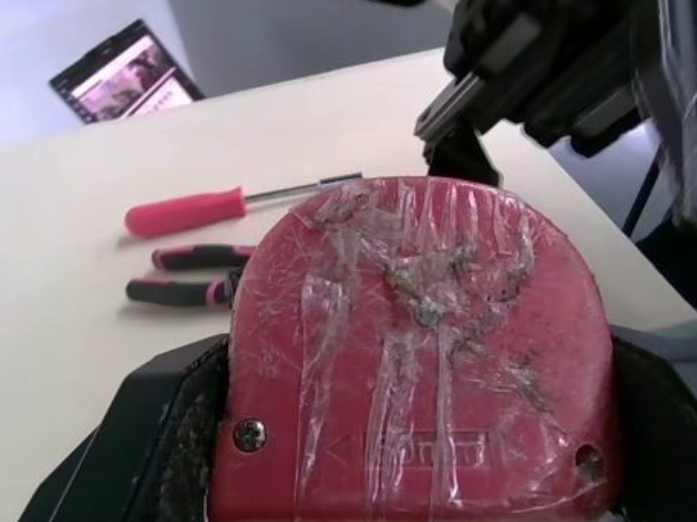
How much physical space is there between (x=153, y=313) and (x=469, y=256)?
12.22 inches

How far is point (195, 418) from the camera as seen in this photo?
0.258ft

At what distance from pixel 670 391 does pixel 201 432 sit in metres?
0.061

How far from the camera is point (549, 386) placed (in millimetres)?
84

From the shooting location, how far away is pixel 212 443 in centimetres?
8.5

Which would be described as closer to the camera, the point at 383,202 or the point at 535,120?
the point at 383,202

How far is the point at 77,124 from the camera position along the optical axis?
836 millimetres

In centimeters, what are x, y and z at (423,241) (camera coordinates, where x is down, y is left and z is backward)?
(-0.3, -1.2, -9.7)

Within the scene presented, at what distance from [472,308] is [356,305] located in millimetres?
17

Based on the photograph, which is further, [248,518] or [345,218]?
[345,218]

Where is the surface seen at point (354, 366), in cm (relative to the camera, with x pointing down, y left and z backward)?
(1.5, -0.1, -8.5)

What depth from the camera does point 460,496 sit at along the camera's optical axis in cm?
7.6

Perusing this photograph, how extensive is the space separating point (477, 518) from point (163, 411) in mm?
41

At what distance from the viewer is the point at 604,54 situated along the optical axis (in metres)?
0.155

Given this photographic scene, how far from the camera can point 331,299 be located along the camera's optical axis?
9.1 centimetres

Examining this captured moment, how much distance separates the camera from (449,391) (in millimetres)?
83

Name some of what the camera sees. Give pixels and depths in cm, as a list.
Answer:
- tape measure (418, 355): 8.6 cm

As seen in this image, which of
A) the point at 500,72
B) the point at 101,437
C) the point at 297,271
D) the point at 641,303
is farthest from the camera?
the point at 641,303
